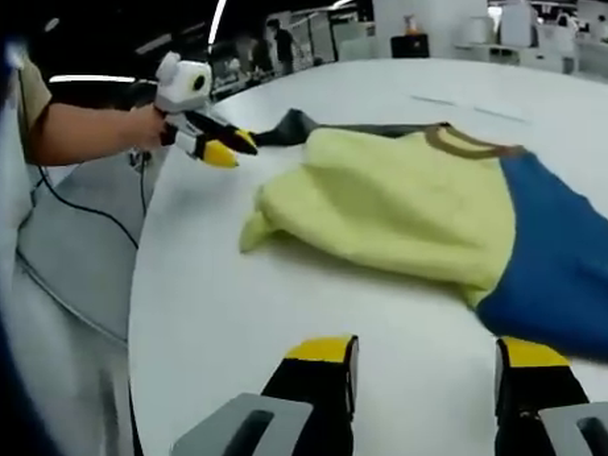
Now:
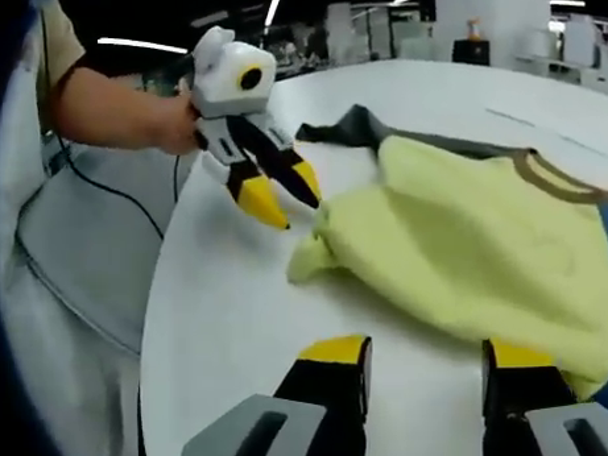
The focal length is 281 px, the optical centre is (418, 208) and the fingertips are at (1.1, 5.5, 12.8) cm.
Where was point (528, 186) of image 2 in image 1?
[436, 151]
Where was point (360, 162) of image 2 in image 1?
[295, 156]
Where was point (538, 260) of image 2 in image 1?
[436, 204]
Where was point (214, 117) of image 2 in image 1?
[177, 113]
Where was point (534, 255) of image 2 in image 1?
[433, 200]
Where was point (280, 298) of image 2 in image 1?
[235, 264]
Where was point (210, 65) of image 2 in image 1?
[170, 78]
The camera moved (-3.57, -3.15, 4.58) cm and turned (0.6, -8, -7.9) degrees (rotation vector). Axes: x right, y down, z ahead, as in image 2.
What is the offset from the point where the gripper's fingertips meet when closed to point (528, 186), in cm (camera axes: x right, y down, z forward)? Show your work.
In image 1: (436, 151)
Lens distortion: too large to triangulate
Estimated depth ≈ 25.3 cm
Right of the camera ≈ 10.5 cm
Down from the camera ≈ -2.1 cm
Offset = (right, down, depth) - fingertips = (10.5, -2.1, 25.3) - (1.1, 5.5, 12.8) = (9.4, -7.6, 12.5) cm
Is that point where the fingertips would close? no
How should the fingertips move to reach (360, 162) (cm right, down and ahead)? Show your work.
In image 1: (295, 156)
Lens distortion: too large to triangulate
Estimated depth ≈ 33.0 cm
Right of the camera ≈ -6.9 cm
Down from the camera ≈ -5.6 cm
Offset = (right, down, depth) - fingertips = (-6.9, -5.6, 33.0) - (1.1, 5.5, 12.8) = (-8.0, -11.1, 20.2) cm
Is that point where the fingertips would close? no
